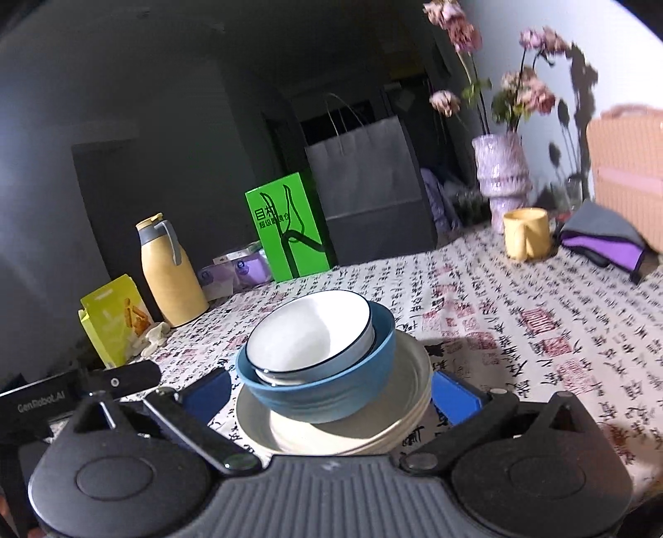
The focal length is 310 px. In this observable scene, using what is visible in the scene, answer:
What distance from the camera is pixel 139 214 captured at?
2.892 m

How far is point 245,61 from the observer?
290.3cm

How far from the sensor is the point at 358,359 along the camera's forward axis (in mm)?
236

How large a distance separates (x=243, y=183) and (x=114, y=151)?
5.671ft

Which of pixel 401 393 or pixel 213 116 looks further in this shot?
pixel 213 116

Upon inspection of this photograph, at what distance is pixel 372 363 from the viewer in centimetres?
22.8

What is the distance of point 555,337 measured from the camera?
28.9cm

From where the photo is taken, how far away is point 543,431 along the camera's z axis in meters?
0.060

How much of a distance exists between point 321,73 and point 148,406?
4996mm

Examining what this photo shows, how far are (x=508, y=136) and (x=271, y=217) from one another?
2.147 ft

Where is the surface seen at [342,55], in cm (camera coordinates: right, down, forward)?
(14.3, -336.5, 326.2)

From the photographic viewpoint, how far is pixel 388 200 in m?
0.705

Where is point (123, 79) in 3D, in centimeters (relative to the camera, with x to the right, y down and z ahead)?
(-253.8, -267.7, 234.8)

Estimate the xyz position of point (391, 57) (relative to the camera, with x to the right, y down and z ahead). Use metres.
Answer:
(0.770, -3.145, 3.034)

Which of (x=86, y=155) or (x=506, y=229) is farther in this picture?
(x=86, y=155)

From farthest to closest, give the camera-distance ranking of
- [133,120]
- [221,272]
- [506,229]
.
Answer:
[133,120]
[221,272]
[506,229]

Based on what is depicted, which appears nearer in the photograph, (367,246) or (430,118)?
(367,246)

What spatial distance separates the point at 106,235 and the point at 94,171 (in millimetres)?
767

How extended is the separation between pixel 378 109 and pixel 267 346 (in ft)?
15.479

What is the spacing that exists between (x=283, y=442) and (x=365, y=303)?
15.4 centimetres

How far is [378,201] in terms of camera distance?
2.351 ft

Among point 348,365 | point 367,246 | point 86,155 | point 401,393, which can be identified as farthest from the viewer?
point 86,155

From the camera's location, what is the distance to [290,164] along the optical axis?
408.7 cm
